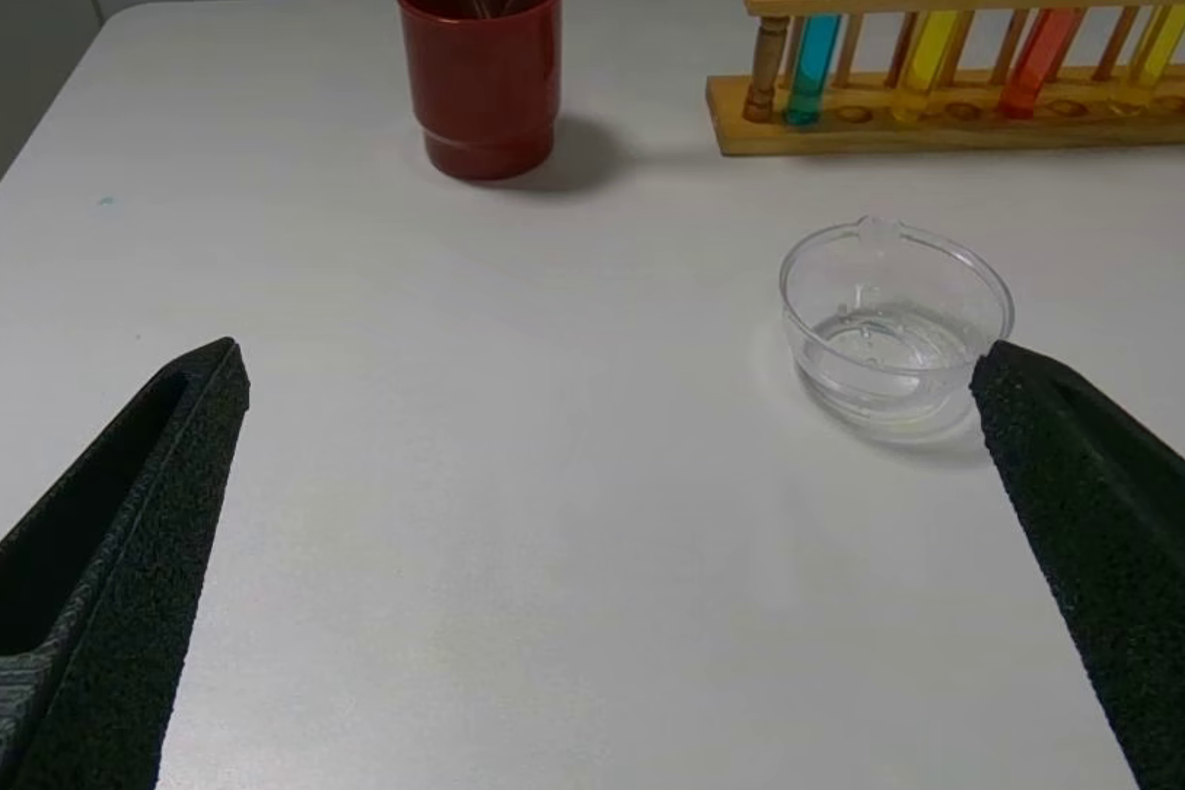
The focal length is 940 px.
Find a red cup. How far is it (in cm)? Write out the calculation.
Position in the image: (481, 59)
Opposite edges: (408, 68), (558, 71)
Size in pixels = sqrt((558 - 408)**2 + (71 - 68)**2) = 150 px
Actual size ~ 7.2 cm
Distance from the camera = focal length * actual size / size in pixels = 940 * 7.2 / 150 = 45.1 cm
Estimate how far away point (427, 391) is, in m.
0.39
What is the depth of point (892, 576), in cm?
32.4
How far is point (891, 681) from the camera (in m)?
0.30
